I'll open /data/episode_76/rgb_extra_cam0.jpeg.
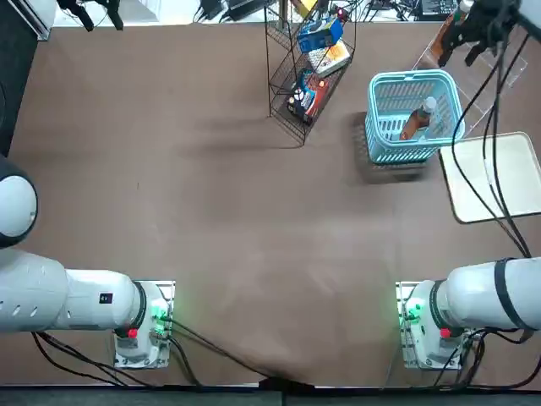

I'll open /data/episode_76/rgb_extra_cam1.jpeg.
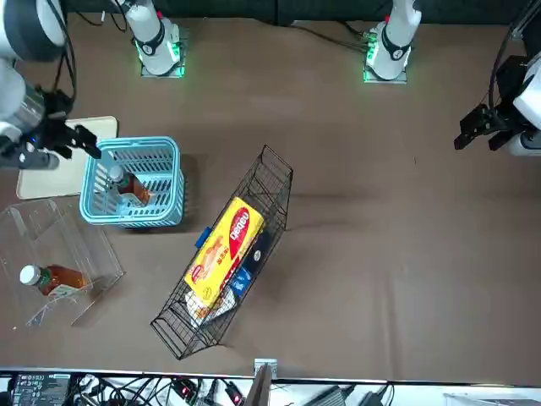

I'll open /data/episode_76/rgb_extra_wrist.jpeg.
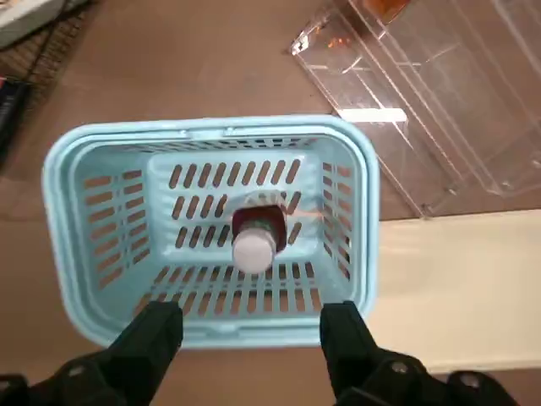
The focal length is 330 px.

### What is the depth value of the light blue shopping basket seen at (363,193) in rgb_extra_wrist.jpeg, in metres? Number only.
0.314

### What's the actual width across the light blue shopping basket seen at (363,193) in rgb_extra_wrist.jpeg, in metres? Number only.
0.321

